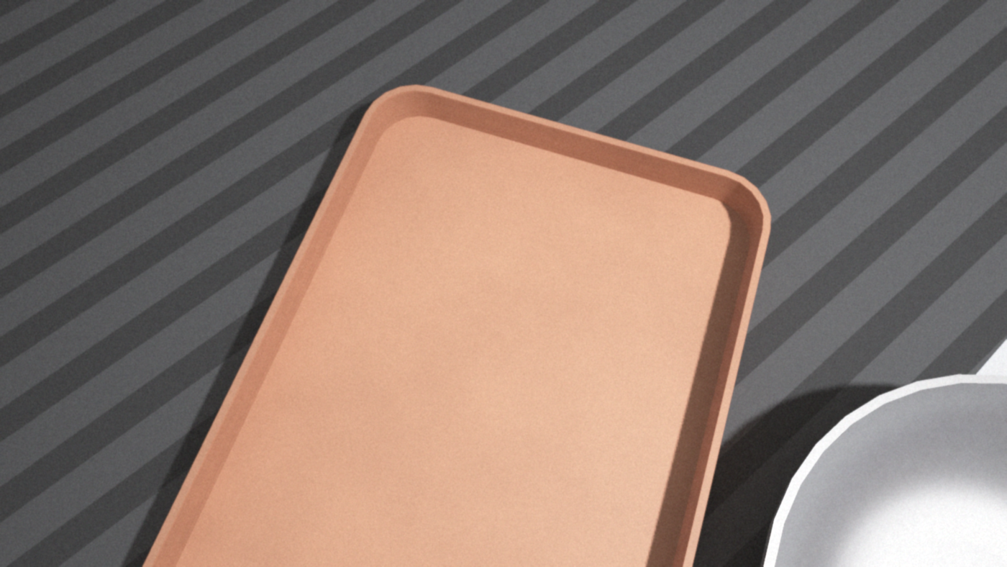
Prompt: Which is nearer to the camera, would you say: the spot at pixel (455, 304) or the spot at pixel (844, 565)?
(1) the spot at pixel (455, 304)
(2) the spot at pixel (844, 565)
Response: (2)

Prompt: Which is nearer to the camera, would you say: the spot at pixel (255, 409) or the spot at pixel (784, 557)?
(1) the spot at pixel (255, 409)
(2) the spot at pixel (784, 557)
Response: (2)

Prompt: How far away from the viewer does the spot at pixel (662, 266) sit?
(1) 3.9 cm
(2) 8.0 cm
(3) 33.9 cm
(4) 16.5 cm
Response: (3)

